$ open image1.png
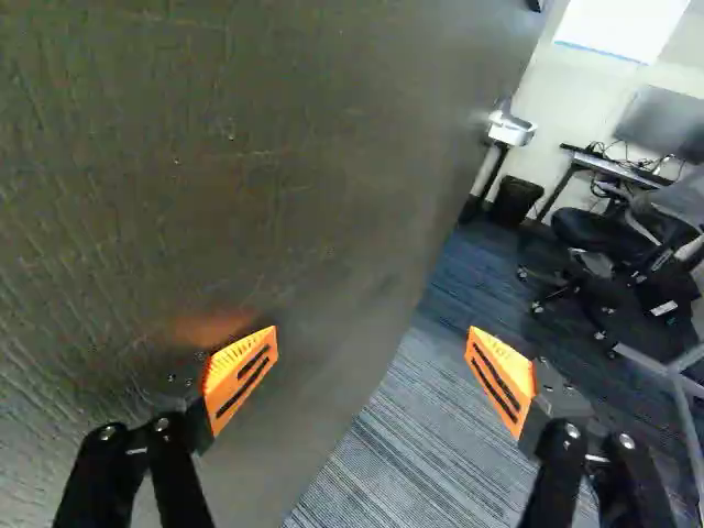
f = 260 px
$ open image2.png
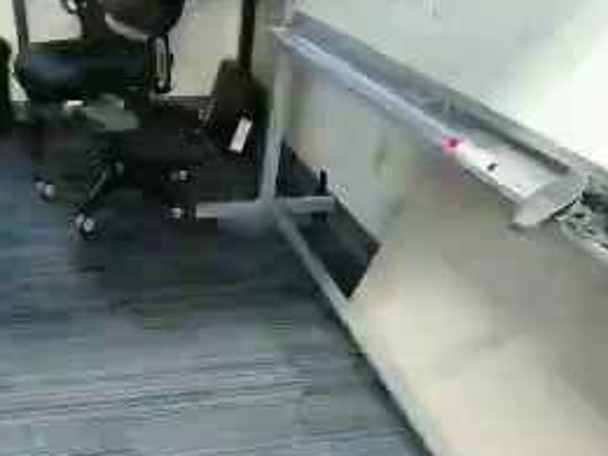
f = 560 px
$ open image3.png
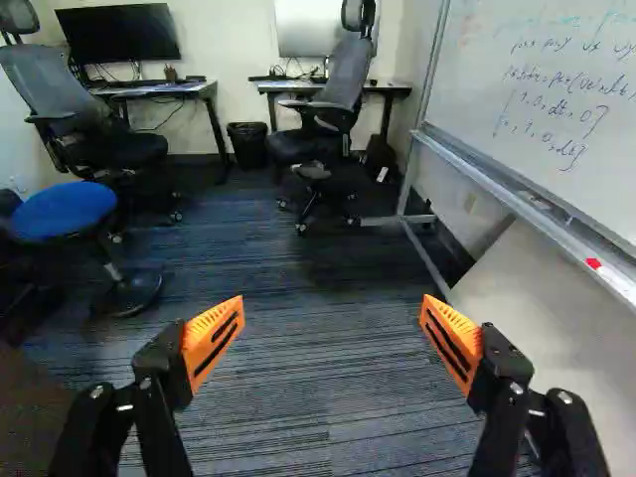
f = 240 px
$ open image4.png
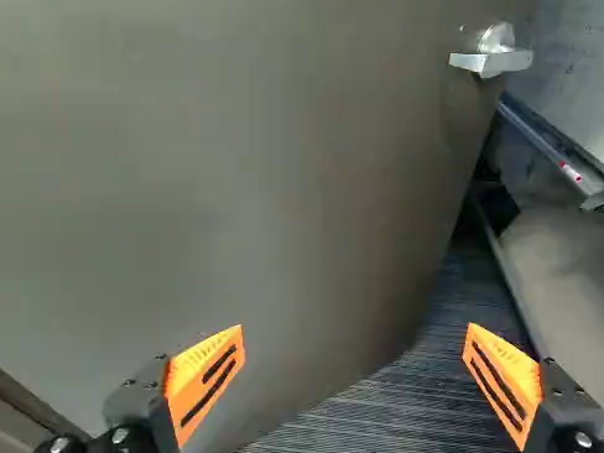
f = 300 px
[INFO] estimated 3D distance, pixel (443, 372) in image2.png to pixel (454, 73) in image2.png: 0.64 m
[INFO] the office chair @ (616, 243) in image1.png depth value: 1.34 m
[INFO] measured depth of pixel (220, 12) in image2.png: 3.22 m
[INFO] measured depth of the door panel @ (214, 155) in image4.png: 0.48 m
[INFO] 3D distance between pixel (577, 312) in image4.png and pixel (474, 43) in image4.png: 1.03 m
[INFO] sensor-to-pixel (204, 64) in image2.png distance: 3.30 m
